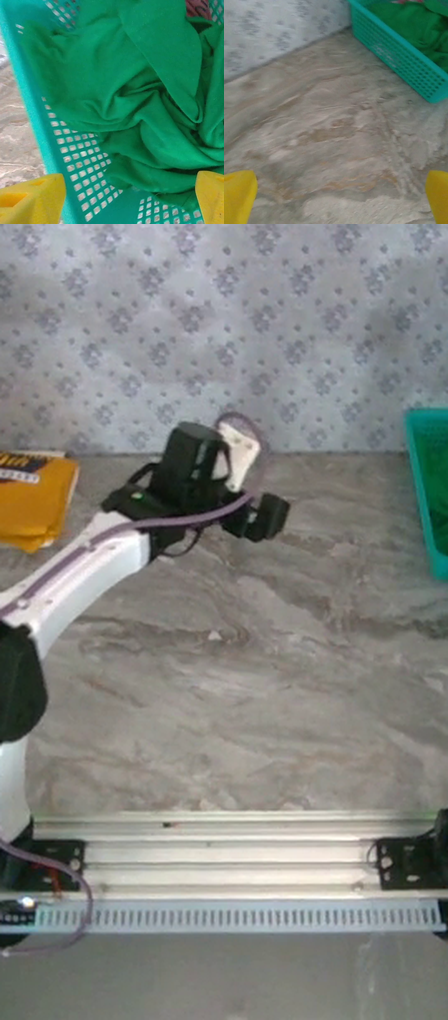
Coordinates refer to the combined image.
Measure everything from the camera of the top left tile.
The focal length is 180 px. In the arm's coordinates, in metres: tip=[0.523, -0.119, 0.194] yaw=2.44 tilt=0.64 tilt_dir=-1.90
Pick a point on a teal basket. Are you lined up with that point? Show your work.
Teal basket: pixel (53, 140)
Where the gripper would land if lowered straight down: (152, 161)
Offset right in the picture ≈ -0.103 m
Offset up in the picture ≈ 0.023 m
Picture right, in the arm's axes = (cos(yaw), sin(yaw)) = (cos(2.44), sin(2.44)) = (-0.764, 0.645)
Picture up, in the arm's axes = (-sin(yaw), cos(yaw)) = (-0.645, -0.764)
Move = offset right × picture right + offset up × picture up = -0.103 × (-0.764, 0.645) + 0.023 × (-0.645, -0.764) = (0.064, -0.084) m
Goal = tip + move = (0.523, -0.119) + (0.064, -0.084) = (0.587, -0.203) m
Distance to move = √(0.064² + (-0.084)²) = 0.106 m
Lined up (within 0.02 m)? 0.106 ≥ 0.02, so no
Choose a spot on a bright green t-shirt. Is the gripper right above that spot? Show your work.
Bright green t-shirt: pixel (156, 93)
Where the gripper would land if lowered straight down: (152, 161)
Offset right in the picture ≈ 0.008 m
Offset up in the picture ≈ 0.064 m
Picture right, in the arm's axes = (cos(yaw), sin(yaw)) = (cos(2.44), sin(2.44)) = (-0.764, 0.645)
Picture up, in the arm's axes = (-sin(yaw), cos(yaw)) = (-0.645, -0.764)
Move = offset right × picture right + offset up × picture up = 0.008 × (-0.764, 0.645) + 0.064 × (-0.645, -0.764) = (-0.047, -0.044) m
Goal = tip + move = (0.523, -0.119) + (-0.047, -0.044) = (0.476, -0.163) m
Distance to move = √((-0.047)² + (-0.044)²) = 0.064 m
Lined up (within 0.02 m)? 0.064 ≥ 0.02, so no
